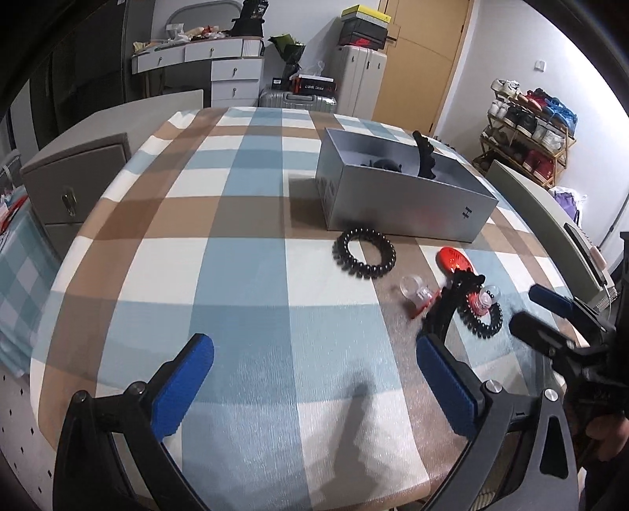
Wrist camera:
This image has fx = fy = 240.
[request] The spot at (188, 89) or the spot at (204, 176): which one is farther away from the camera? Answer in JSON.
[reply] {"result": "spot at (188, 89)"}
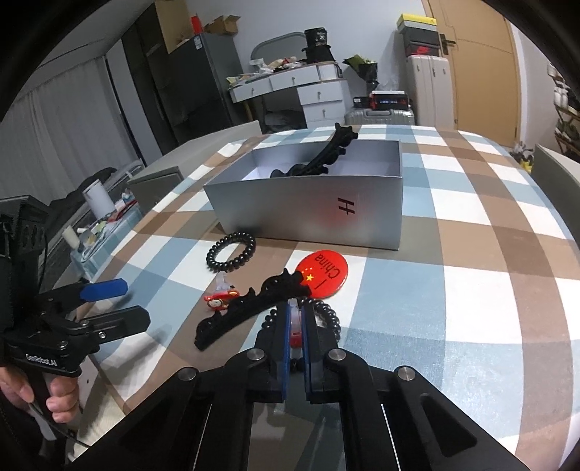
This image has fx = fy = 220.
[request] The spot at (127, 323) or the spot at (174, 119): which one is farther away from the camera? Answer in JSON.
[reply] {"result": "spot at (174, 119)"}
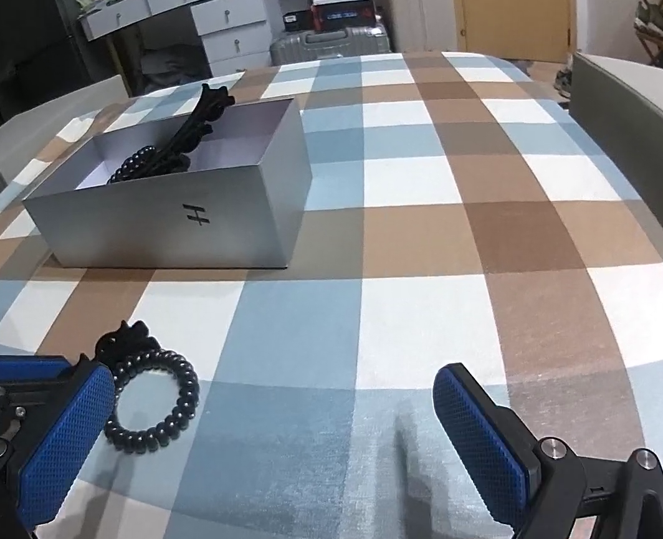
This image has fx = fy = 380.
[request] The spot at (144, 15) or the spot at (90, 190): which one is farther away from the camera? Answer in JSON.
[reply] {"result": "spot at (144, 15)"}
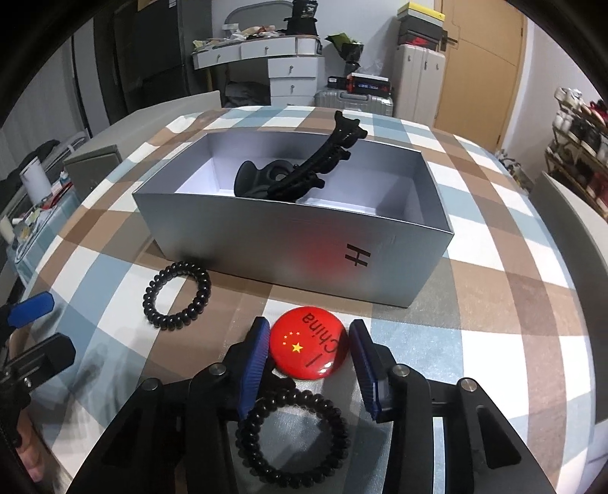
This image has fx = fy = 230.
[request] The spot at (276, 217) or the spot at (395, 111): which one is farther away from the camera? Answer in JSON.
[reply] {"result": "spot at (395, 111)"}
